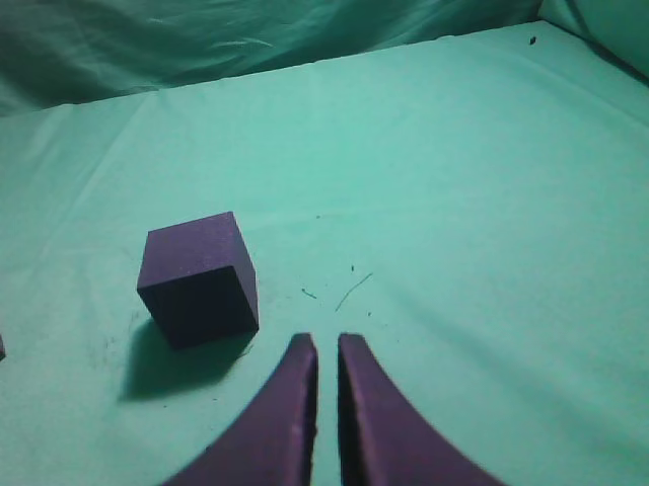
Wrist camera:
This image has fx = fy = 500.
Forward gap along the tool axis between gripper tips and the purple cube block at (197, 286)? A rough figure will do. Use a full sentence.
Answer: In the pointing direction, the distance still to close between the jaws and the purple cube block at (197, 286) is 6 inches.
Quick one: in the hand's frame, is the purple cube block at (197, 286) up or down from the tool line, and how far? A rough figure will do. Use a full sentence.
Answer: The up/down move of the end effector in its own frame that lines it up with the purple cube block at (197, 286) is 3 inches down.
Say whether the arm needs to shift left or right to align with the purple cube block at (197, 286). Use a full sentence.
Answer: Relative to the gripper, the purple cube block at (197, 286) is on the left.
